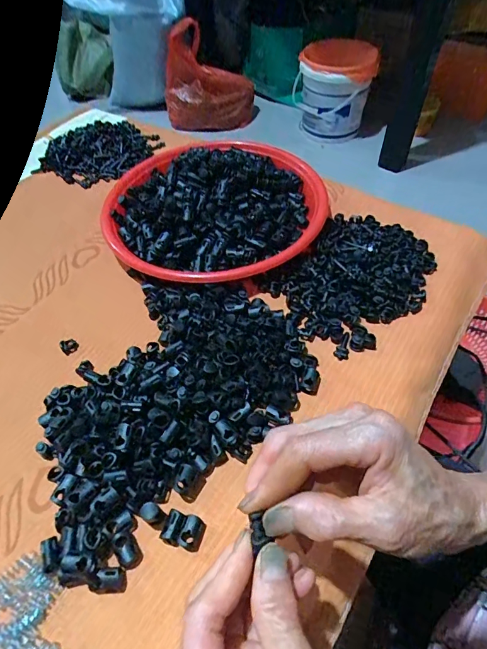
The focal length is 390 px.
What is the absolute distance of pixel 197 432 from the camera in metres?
0.289

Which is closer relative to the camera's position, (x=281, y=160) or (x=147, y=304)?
(x=147, y=304)

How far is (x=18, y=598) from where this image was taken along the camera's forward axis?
0.250 m

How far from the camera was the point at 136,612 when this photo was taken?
245mm

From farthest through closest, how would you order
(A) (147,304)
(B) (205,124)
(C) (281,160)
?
(B) (205,124), (C) (281,160), (A) (147,304)

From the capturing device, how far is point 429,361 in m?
0.351

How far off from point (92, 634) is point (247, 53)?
1.666 metres

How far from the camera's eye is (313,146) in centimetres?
158.4

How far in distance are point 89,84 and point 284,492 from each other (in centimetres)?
215.0

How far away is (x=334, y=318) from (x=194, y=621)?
256 mm

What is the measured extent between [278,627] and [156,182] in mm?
442

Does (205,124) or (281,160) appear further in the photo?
(205,124)

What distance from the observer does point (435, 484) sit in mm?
198

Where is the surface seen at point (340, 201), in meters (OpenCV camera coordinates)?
(0.122, -0.155, 0.489)

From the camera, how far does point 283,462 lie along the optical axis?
7.87 inches

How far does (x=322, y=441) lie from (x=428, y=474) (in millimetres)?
56

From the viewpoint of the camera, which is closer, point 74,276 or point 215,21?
point 74,276

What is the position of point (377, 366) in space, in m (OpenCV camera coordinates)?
(0.119, 0.037, 0.347)

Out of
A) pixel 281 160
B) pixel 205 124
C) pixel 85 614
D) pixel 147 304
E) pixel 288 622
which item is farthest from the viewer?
pixel 205 124

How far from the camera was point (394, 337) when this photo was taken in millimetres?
359

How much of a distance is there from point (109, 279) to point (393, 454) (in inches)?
13.21

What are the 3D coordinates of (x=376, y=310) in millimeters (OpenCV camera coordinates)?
(126, -14, 370)

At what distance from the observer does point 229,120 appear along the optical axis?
1493 millimetres
